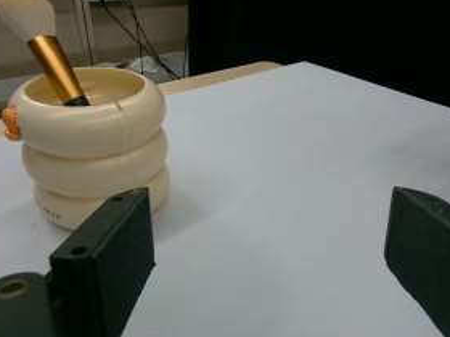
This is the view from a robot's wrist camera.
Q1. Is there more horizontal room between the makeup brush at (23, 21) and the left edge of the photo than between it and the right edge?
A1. No

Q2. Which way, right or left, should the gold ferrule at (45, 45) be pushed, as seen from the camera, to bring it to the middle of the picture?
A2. Right

